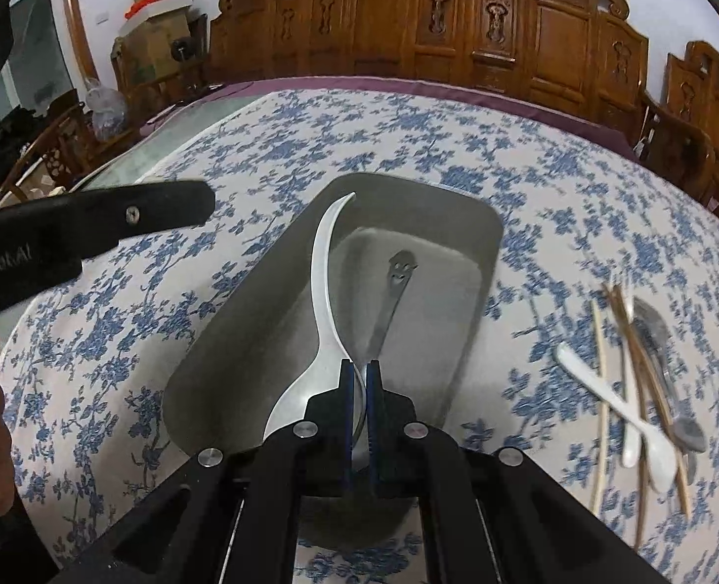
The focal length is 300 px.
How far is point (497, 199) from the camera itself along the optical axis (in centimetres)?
26.9

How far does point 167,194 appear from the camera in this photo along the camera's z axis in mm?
89

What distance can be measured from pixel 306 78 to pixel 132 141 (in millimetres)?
1053

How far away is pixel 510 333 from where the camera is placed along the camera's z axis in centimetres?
18.3

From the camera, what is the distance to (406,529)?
0.392 feet

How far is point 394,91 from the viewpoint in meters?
0.825

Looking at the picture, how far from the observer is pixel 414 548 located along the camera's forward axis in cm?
11.2

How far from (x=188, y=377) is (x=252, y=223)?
17.8cm

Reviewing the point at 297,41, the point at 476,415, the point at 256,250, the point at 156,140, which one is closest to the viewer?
the point at 476,415

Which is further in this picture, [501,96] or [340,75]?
[340,75]

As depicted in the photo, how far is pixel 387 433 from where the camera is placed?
8.1cm

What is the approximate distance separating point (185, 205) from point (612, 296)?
11.04 inches

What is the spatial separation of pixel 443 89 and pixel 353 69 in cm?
43.5

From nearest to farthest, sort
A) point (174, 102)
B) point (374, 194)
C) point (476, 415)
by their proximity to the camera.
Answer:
point (476, 415) < point (374, 194) < point (174, 102)

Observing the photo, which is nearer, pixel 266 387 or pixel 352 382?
pixel 352 382

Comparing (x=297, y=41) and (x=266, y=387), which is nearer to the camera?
(x=266, y=387)

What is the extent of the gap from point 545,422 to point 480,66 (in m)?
1.158

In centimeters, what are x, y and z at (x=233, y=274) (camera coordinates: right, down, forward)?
(-10.2, -1.4, 23.3)

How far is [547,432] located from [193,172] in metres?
0.486

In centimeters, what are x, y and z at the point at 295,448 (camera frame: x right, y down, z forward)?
(-1.7, 4.1, 7.1)

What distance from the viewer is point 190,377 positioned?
0.133m

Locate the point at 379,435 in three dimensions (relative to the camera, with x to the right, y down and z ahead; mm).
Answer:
(6, 41, 81)

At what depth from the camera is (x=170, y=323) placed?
21.0 cm
